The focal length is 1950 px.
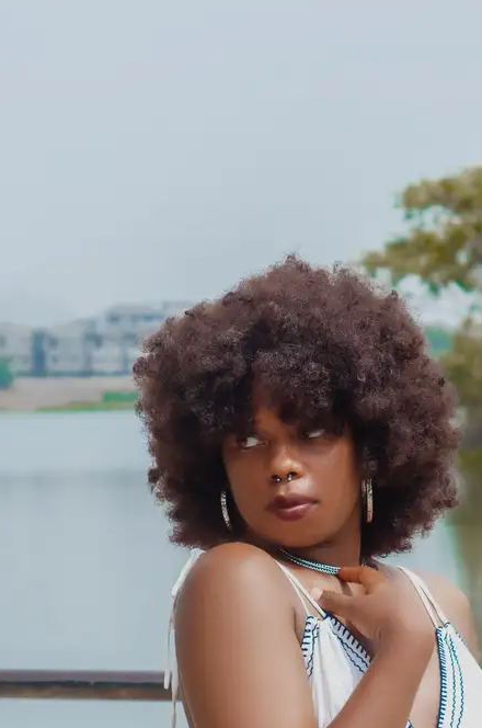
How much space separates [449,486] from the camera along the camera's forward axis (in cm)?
213

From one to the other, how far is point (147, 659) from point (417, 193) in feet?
96.1

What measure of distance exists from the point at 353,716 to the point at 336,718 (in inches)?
0.6

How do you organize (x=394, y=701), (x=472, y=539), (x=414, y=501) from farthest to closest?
(x=472, y=539) > (x=414, y=501) > (x=394, y=701)

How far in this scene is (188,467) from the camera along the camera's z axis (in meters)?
2.02

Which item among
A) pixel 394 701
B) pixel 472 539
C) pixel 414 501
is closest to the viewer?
pixel 394 701

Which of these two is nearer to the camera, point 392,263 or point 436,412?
point 436,412

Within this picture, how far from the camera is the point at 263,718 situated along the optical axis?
1.77 m

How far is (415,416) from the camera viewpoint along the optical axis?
2.02 meters

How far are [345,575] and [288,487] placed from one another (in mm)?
103

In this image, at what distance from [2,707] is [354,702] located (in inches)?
1246

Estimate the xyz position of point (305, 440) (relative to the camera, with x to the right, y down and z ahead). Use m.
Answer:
(0.06, 0.08, 1.94)

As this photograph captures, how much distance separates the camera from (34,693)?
3.04m

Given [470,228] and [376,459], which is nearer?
[376,459]

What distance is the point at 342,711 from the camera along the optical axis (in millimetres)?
1762

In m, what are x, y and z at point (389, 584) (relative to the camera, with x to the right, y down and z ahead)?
(0.14, 0.21, 1.84)

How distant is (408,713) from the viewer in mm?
1776

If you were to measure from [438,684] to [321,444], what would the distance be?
26cm

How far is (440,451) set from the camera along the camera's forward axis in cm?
206

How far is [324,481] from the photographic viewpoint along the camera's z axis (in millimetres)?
1927

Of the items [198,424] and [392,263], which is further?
[392,263]

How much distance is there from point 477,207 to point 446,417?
6123cm

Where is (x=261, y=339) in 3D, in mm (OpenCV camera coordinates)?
(20, -24, 1947)
